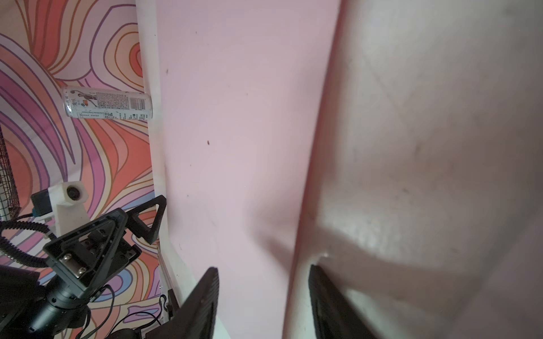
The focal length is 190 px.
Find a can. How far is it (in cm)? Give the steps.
Pixel: (107, 104)
Edges: (106, 118), (108, 90)
Apparent size = √((108 − 106)² + (118 − 90)²) = 28 px
Actual size ≈ 5.5 cm
Depth = focal length × actual size ÷ apparent size = 190 × 5.5 ÷ 28 = 37.3 cm
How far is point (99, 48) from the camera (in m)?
0.496
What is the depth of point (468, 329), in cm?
5.3
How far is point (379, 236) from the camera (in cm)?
6.9
